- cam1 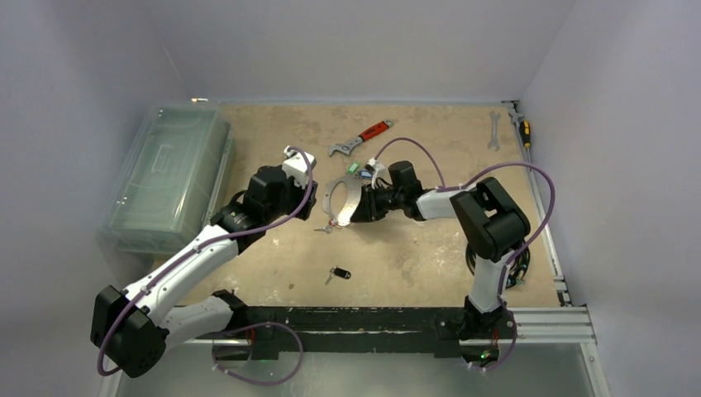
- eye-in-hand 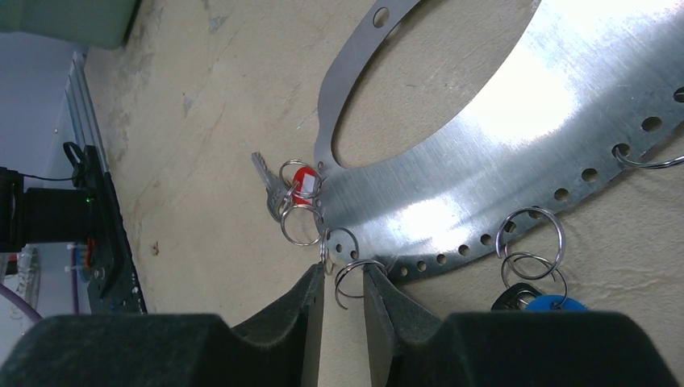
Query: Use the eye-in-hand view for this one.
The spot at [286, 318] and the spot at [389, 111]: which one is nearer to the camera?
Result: Going with the spot at [286, 318].
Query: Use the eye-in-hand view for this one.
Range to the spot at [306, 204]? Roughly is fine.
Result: I'd say 0.19 metres.
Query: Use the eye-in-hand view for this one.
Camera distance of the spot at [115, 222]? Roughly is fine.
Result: Close to 0.39 metres.
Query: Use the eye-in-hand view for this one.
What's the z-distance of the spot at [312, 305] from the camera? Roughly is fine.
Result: It's roughly 0.10 metres from the lens.
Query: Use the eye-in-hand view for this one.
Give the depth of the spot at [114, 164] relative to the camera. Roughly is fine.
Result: 0.41 metres or so.
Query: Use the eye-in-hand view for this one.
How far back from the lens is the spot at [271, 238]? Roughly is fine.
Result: Its depth is about 0.21 metres.
